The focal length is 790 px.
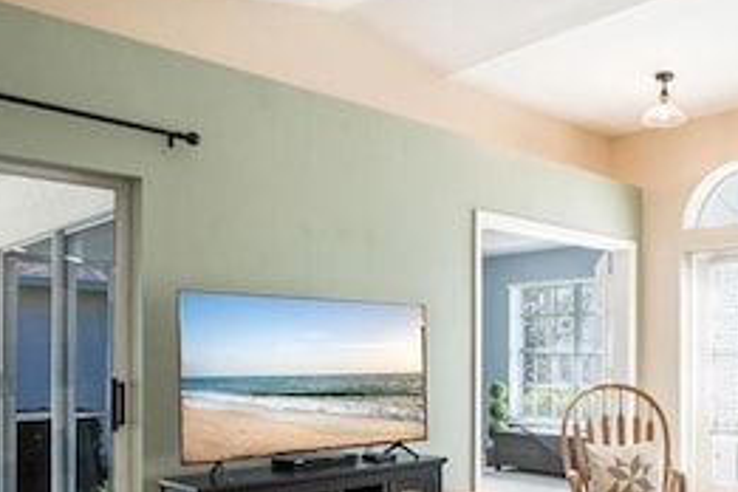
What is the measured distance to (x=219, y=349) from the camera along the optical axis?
362 cm

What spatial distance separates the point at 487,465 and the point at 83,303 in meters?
5.01

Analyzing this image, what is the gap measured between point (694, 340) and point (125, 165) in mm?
3965

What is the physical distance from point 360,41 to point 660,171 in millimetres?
2510

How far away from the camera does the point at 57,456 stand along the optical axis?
436cm

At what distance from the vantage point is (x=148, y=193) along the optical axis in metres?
3.74

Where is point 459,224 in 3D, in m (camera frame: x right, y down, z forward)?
(0.57, -0.12, 4.73)

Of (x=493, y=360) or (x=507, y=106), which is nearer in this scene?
(x=507, y=106)

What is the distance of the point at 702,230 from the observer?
5.44 metres

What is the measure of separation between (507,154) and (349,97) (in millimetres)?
1064

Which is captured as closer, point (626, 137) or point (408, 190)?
point (408, 190)

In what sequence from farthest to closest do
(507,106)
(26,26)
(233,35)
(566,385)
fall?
(566,385) → (507,106) → (233,35) → (26,26)

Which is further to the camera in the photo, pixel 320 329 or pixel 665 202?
pixel 665 202

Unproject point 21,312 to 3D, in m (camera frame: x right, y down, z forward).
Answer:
(-1.82, 0.40, 4.94)

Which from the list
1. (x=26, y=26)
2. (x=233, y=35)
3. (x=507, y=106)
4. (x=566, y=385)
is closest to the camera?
(x=26, y=26)

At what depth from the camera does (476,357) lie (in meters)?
4.70

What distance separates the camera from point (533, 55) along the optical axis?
15.5 ft

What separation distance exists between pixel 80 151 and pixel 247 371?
109 centimetres

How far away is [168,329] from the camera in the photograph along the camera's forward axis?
3712 mm

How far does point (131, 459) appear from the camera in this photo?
3.62m

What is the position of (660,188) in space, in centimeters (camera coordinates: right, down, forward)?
(222, -45, 575)

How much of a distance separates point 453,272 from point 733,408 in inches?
97.4

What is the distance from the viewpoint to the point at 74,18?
12.8 feet
